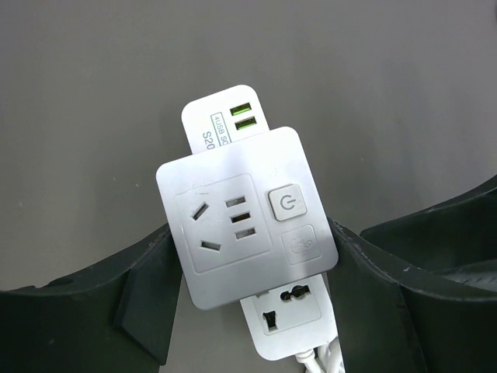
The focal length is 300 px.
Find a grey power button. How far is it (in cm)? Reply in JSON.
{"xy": [287, 200], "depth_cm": 11.8}
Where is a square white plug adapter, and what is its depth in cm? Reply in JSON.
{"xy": [249, 225], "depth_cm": 11.7}
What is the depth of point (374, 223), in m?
0.25
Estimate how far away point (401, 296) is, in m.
0.07
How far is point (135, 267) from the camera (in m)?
0.09
